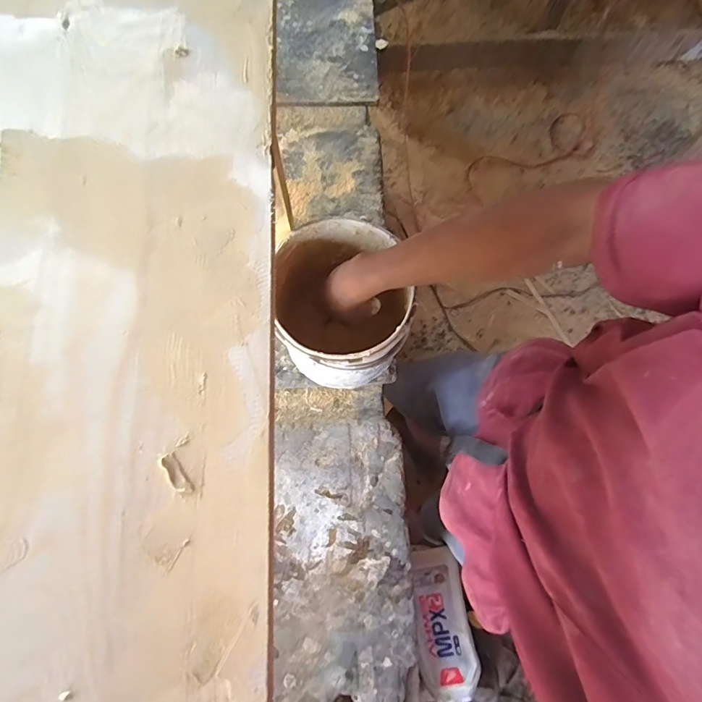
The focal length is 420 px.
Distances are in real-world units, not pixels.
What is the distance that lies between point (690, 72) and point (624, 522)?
2.207 m

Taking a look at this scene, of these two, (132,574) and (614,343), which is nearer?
(132,574)

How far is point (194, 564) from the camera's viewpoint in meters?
0.175

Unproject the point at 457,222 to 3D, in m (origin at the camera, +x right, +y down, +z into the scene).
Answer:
(0.098, -0.119, 0.391)

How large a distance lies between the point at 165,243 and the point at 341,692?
614mm

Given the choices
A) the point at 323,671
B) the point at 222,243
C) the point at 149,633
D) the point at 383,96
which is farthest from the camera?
the point at 383,96

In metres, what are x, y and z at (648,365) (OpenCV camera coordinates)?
(0.199, 0.010, 0.282)

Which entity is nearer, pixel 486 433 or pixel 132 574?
pixel 132 574

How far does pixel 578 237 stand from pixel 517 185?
1429mm

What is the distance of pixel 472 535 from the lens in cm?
51.4

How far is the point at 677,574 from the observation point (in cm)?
20.4

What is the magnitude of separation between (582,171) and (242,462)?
1.923 meters

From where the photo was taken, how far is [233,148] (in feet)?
0.731

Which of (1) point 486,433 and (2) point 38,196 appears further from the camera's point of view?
(1) point 486,433

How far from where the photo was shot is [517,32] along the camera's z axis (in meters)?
1.667

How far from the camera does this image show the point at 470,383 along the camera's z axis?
658mm

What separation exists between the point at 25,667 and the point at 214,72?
289mm

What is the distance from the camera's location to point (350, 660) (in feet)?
1.841

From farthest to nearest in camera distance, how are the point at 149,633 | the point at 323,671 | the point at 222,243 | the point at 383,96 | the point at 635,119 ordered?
the point at 635,119
the point at 383,96
the point at 323,671
the point at 222,243
the point at 149,633

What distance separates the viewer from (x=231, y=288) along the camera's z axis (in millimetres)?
205

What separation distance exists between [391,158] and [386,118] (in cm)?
22.6

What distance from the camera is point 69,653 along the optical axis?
165mm

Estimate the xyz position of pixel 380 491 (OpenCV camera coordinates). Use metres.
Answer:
(0.043, 0.205, 0.619)
